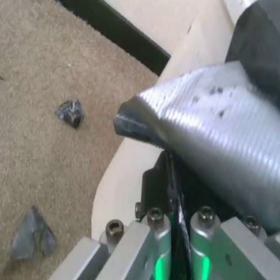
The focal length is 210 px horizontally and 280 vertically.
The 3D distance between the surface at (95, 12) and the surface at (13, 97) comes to 0.222 m.
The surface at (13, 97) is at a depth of 0.315 m.
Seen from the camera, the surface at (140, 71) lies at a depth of 0.504 m.
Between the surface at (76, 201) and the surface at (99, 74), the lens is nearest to the surface at (76, 201).
